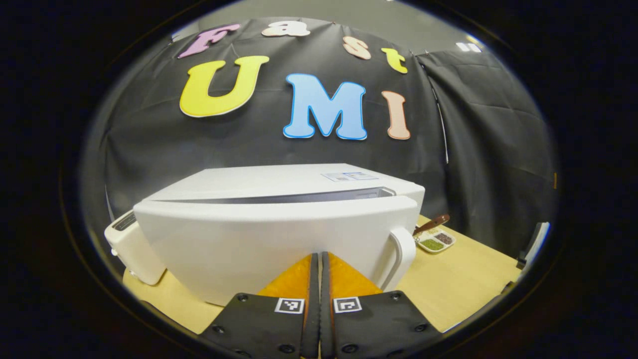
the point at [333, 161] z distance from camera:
62.3 centimeters
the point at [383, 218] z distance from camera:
14.7 centimeters
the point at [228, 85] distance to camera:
41.5 centimeters
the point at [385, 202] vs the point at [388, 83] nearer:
The point at [385, 202]
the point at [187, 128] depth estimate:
38.7 centimeters
